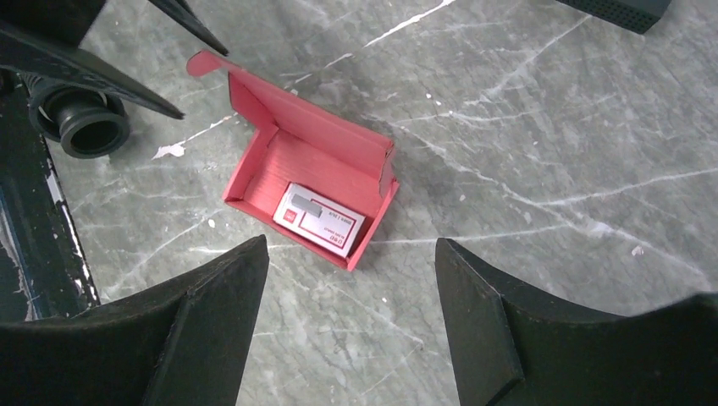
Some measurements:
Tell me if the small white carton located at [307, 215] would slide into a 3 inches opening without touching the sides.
yes
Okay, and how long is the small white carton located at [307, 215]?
about 2.8 inches
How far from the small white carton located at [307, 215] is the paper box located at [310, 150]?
about 2.4 inches
